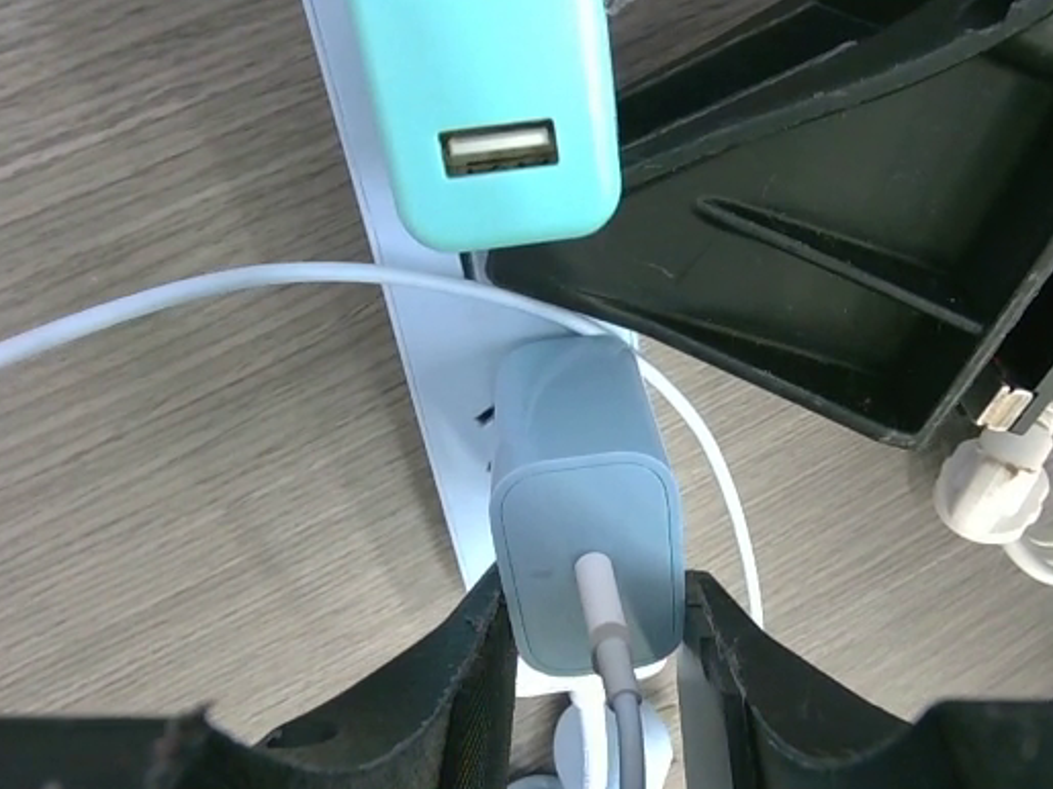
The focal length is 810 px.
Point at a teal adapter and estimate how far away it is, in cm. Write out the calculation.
Pixel: (487, 76)
Opposite edges: (378, 122), (614, 97)
Size in the image = sqrt((614 - 378)^2 + (122 - 97)^2) = 237 px
Actual size: about 2.6 cm
Distance from the camera = focal length * actual size / size in the image = 810 * 2.6 / 237 = 8.9 cm
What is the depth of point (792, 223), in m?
0.125
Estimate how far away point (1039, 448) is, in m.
0.242
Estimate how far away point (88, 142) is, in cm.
15.6
